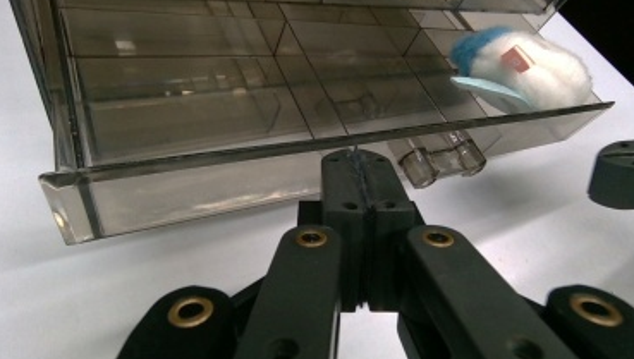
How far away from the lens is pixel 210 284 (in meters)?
0.13

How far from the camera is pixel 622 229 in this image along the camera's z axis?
24.7cm

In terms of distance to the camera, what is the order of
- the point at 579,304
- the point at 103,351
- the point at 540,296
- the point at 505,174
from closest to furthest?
1. the point at 579,304
2. the point at 103,351
3. the point at 540,296
4. the point at 505,174

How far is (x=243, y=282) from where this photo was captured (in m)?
0.14

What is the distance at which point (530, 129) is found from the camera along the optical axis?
6.18 inches

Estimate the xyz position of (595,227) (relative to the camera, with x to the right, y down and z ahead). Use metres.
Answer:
(0.180, 0.031, 0.236)

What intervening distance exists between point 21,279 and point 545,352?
0.441 feet

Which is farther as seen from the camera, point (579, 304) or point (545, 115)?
point (545, 115)

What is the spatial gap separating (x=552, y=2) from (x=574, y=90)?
68 mm

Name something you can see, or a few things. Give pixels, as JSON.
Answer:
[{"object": "open drawer", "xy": [220, 179]}]

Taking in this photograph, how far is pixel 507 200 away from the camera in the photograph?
0.22m

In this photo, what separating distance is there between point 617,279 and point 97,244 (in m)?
0.27

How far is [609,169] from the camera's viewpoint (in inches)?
5.58

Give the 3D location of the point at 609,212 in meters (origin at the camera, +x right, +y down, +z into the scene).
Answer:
(0.203, 0.023, 0.252)

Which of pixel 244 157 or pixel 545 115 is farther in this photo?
pixel 545 115

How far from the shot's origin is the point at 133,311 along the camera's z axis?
118mm

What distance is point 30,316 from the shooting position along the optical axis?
108 millimetres

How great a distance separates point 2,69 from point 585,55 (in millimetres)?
495
